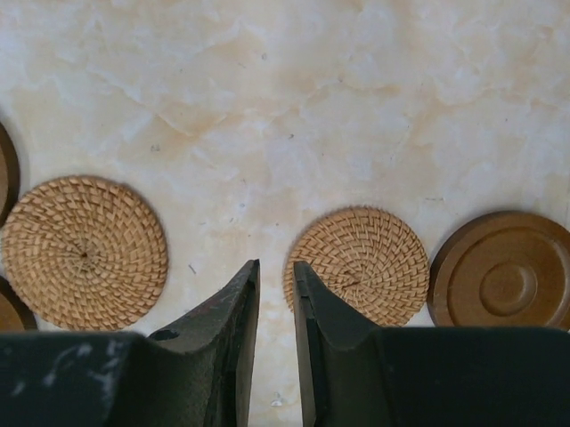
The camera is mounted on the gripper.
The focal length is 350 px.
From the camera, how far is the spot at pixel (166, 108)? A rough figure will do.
approx. 22 centimeters
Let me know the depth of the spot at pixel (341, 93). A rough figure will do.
approx. 22 centimeters
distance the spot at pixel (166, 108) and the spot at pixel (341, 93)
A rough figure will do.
approx. 11 centimeters
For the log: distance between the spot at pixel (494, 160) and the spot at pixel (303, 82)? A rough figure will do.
approx. 14 centimeters
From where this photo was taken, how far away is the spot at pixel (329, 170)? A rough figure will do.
approx. 23 centimeters
